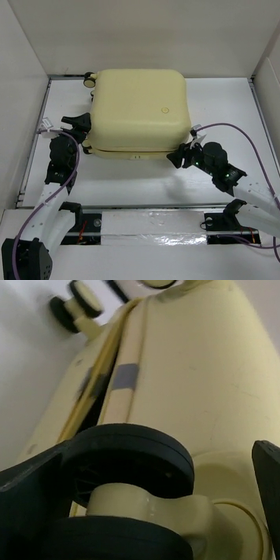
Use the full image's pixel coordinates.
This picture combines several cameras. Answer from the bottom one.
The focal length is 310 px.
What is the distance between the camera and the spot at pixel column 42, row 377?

37.3cm.

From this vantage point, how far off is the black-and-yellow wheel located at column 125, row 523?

8.7cm.

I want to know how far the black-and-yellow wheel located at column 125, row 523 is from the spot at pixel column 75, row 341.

38.8cm.

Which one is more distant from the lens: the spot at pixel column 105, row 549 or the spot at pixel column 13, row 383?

The spot at pixel column 13, row 383.

